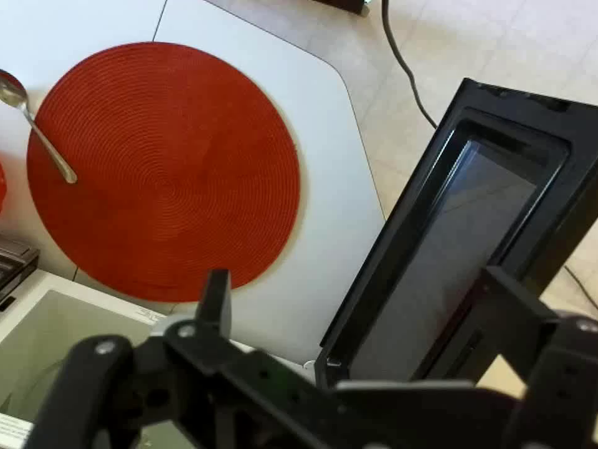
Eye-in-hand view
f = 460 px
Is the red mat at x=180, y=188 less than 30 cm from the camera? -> Nope
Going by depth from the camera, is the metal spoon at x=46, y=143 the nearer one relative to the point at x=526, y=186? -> Nope
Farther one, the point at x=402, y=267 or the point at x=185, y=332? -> The point at x=402, y=267
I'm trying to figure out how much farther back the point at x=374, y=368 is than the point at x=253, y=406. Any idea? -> About 47.9 cm
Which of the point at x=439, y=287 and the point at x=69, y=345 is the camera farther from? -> The point at x=69, y=345
